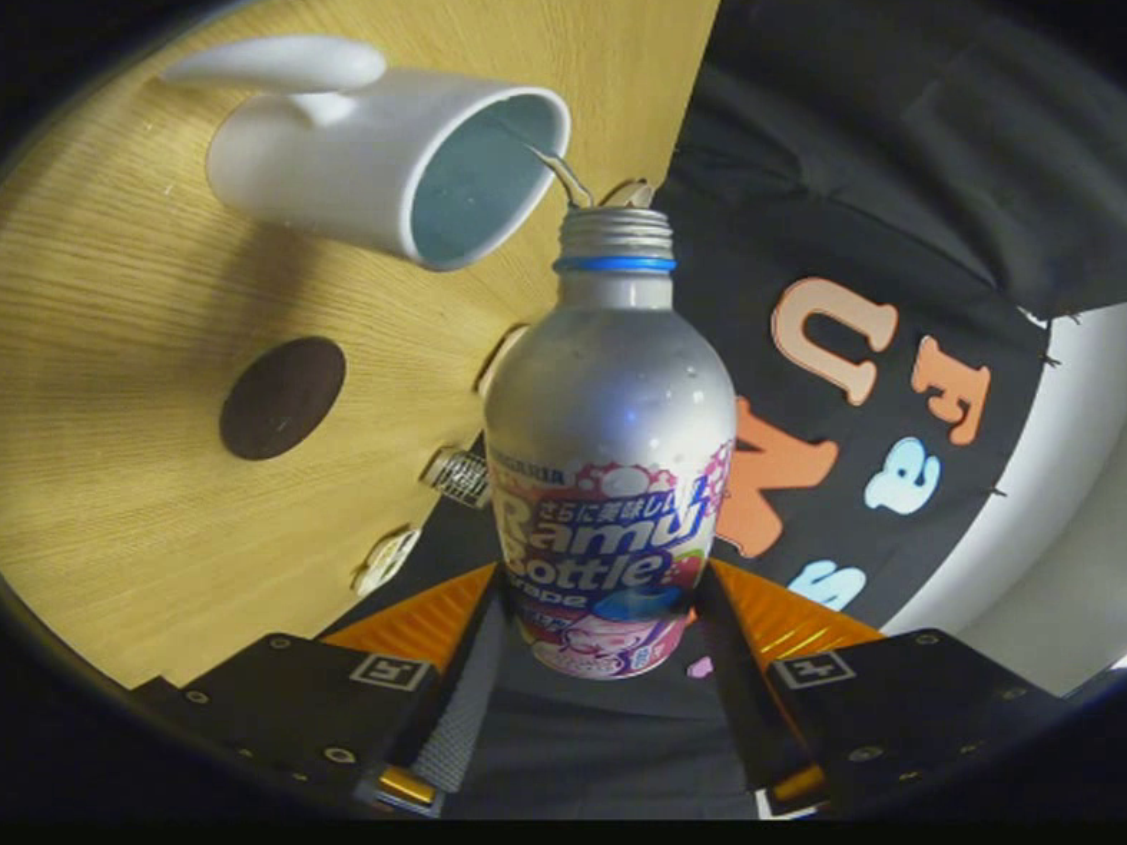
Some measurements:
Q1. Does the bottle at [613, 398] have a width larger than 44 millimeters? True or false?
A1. true

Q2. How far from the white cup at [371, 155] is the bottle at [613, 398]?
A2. about 93 millimeters

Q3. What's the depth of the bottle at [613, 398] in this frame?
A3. about 92 millimeters

